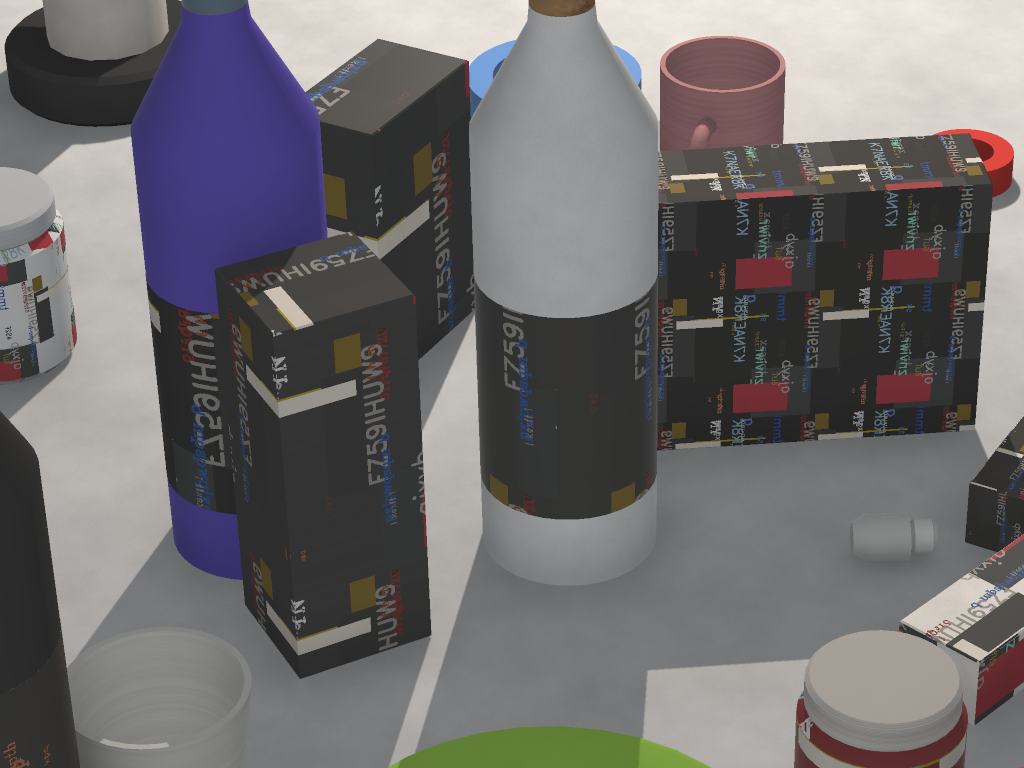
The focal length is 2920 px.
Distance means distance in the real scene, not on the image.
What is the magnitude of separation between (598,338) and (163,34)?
2.024 ft

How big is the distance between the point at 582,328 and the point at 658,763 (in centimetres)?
20.7

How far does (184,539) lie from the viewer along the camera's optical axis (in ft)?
4.779

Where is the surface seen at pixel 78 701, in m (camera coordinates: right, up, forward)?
(-0.186, -0.136, 1.251)

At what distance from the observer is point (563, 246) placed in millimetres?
1334

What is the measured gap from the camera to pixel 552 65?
1309mm

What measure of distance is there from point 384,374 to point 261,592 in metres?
0.147

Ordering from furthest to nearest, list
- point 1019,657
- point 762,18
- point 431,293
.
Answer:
point 762,18, point 431,293, point 1019,657

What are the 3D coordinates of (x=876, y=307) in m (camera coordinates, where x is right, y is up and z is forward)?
(0.187, 0.039, 1.498)

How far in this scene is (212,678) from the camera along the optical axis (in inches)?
49.98

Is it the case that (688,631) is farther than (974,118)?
No

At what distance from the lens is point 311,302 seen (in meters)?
1.299

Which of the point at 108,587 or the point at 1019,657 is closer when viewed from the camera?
the point at 1019,657

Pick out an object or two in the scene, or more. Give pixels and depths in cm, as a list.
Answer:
- box (326, 450): 132.2 cm
- bottle (566, 303): 135.1 cm

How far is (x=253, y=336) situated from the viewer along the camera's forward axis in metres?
1.302

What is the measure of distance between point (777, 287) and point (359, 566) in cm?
27.5

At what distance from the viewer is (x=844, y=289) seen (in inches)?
58.70

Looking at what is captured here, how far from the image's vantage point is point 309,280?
131.5 cm
